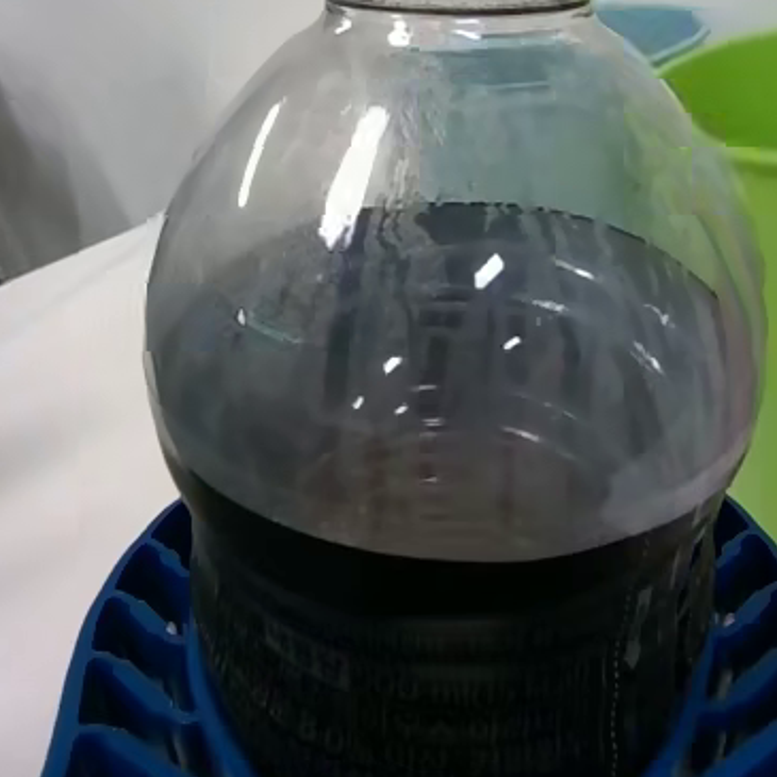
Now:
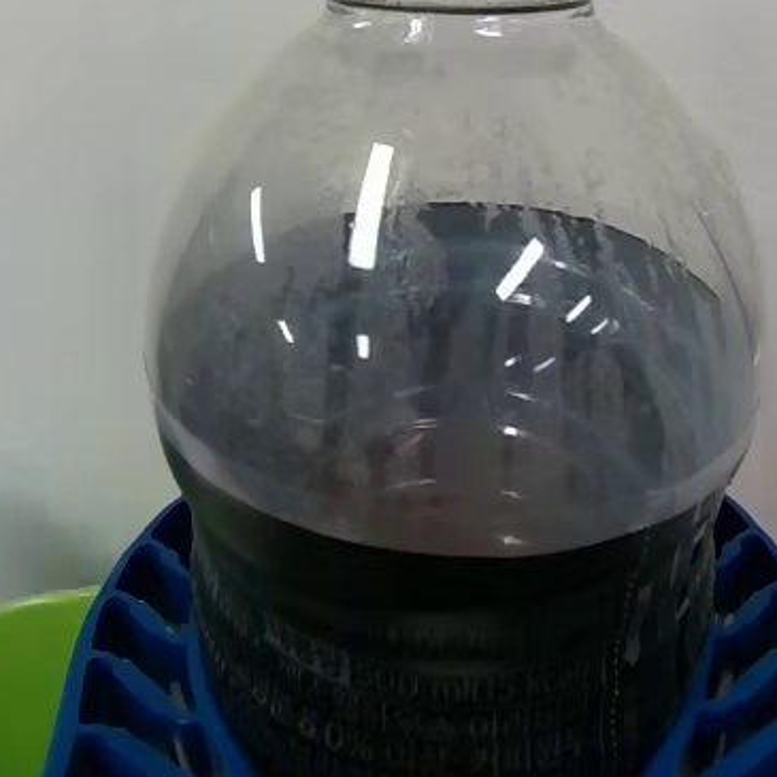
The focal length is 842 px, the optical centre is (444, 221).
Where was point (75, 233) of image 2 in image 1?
out of view
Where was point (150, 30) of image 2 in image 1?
out of view
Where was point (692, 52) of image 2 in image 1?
out of view
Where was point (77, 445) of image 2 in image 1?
out of view
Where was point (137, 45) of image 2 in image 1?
out of view
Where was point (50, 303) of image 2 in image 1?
out of view
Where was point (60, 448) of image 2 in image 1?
out of view
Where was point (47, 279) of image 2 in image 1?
out of view
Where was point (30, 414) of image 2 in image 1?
out of view
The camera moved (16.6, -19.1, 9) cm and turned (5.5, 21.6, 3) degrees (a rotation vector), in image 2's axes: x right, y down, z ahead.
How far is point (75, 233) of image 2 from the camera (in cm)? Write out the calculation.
Same point in image 1: out of view, so can't triangulate
Depth ~ 32.9 cm
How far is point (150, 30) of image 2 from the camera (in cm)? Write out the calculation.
Same point in image 1: out of view, so can't triangulate
Depth ~ 29.3 cm
